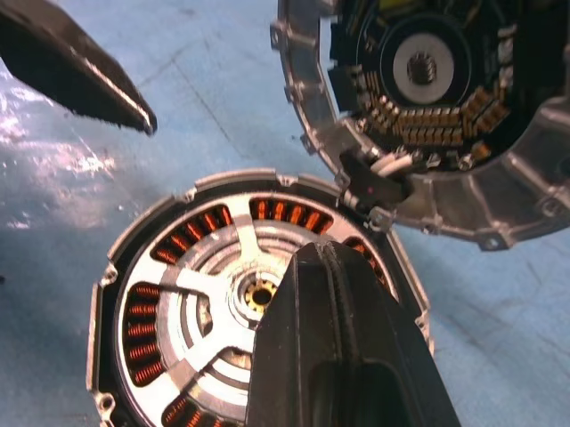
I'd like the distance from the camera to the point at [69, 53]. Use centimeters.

About 9.1 centimeters.

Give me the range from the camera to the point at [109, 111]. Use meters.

Roughly 0.099 meters.

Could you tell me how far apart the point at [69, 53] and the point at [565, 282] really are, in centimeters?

Approximately 18.5 centimeters.

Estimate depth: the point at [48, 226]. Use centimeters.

It's roughly 13.5 centimeters from the lens.

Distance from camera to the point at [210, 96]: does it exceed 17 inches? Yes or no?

no

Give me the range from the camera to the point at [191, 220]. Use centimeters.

Close to 11.1 centimeters.

